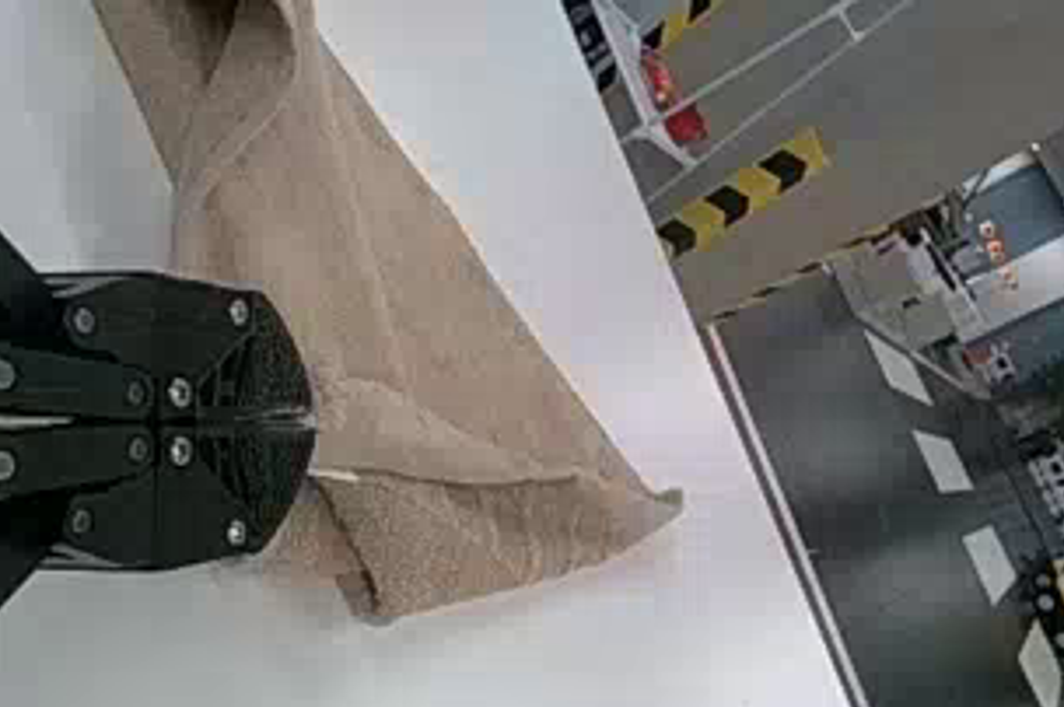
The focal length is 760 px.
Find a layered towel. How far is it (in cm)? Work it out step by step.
Location: (498, 498)
Edges: (117, 51), (516, 587)
Span in the image = sqrt((516 - 117)^2 + (587 - 51)^2) = 668 px
Actual span ≈ 27.9 cm
Depth = focal length * actual span / span in the image = 760 * 27.9 / 668 = 31.7 cm
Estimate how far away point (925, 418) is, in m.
7.089
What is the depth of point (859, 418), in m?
5.000
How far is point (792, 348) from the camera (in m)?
4.405
